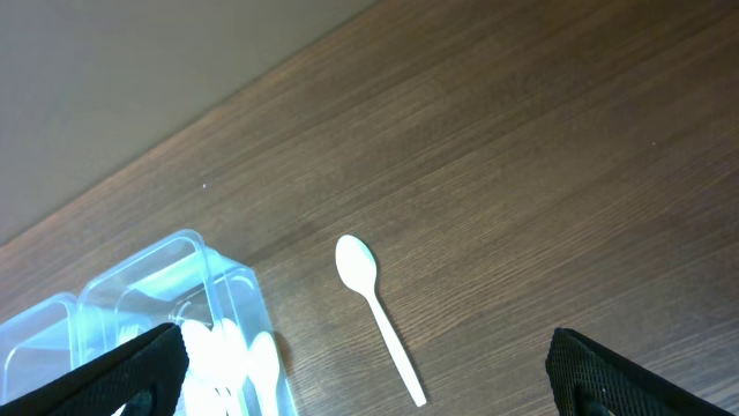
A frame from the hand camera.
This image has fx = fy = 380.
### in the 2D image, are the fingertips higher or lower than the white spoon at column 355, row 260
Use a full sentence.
The fingertips are lower in the 2D image.

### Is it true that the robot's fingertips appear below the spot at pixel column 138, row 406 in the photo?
No.

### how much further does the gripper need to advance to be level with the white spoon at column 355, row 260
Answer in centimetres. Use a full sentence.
Measured along the approach axis, the fingertips are short of the white spoon at column 355, row 260 by 24.4 cm.

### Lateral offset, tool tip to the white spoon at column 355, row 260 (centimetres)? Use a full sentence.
Lining my fingers up with the white spoon at column 355, row 260 takes a sideways move of 1.3 cm left.

